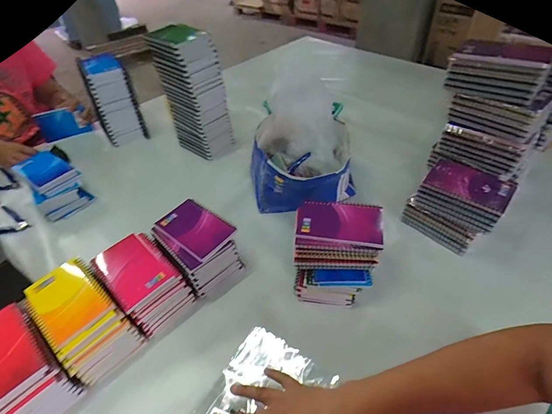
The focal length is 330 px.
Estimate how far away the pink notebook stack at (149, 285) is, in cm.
53.0
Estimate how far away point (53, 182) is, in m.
0.680
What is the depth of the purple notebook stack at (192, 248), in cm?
56.5
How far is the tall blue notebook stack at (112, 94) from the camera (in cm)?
88.0
